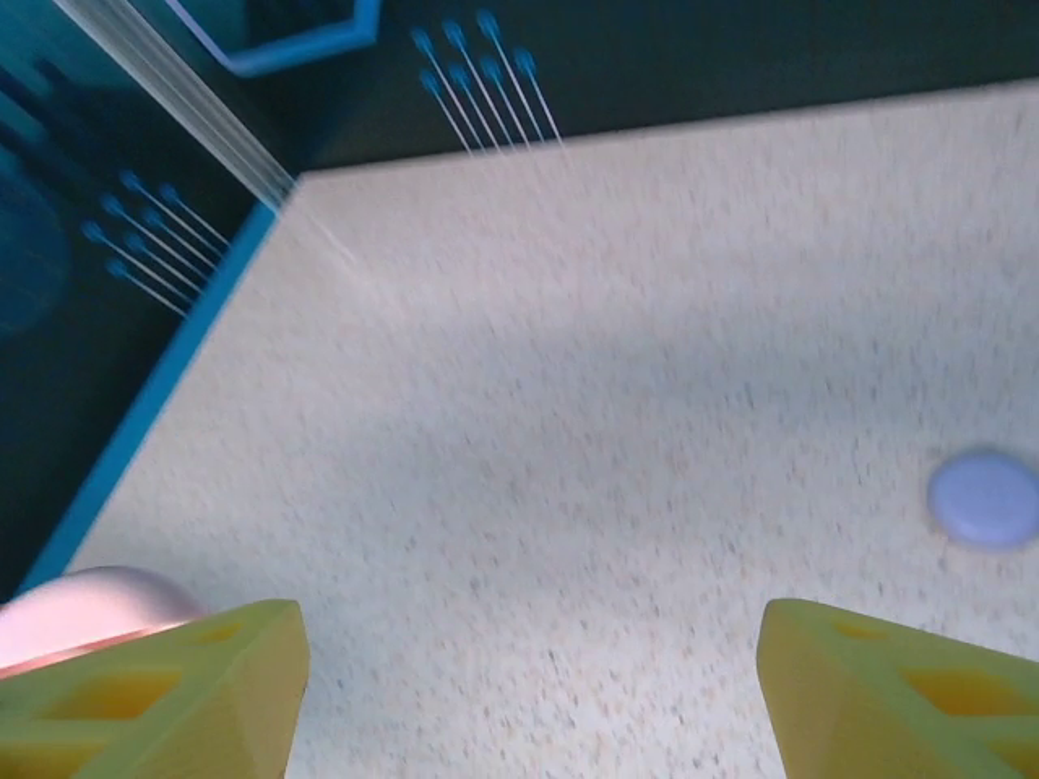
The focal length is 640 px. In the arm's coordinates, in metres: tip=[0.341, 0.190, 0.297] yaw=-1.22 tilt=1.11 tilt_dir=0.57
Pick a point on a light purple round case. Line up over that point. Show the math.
Light purple round case: at (986, 499)
Going straight down, the gripper lands at: (769, 765)
Gap right in the picture ~ 0.127 m
Gap up in the picture ~ 0.106 m
Picture right, in the arm's axes = (cos(yaw), sin(yaw)) = (cos(-1.22), sin(-1.22)) = (0.344, -0.939)
Picture up, in the arm's axes = (-sin(yaw), cos(yaw)) = (0.939, 0.344)
Move = gap right * picture right + gap up * picture up = 0.127 * (0.344, -0.939) + 0.106 * (0.939, 0.344) = (0.143, -0.083) m
New position = tip + move = (0.341, 0.190) + (0.143, -0.083) = (0.484, 0.107) m
Distance to move = sqrt(0.143**2 + (-0.083)**2) = 0.165 m
Lined up to begin with (within 0.02 m)? 0.165 >= 0.02, so no
